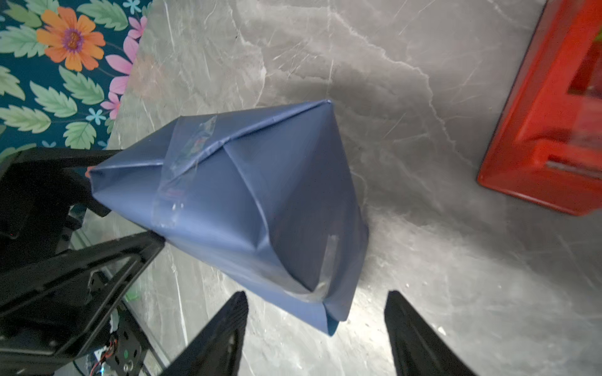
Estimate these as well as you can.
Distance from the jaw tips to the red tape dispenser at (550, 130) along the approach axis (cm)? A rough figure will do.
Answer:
5 cm
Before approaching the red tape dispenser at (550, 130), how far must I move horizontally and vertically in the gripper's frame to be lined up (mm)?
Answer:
right by 133 mm and up by 59 mm
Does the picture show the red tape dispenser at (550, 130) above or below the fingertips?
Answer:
above
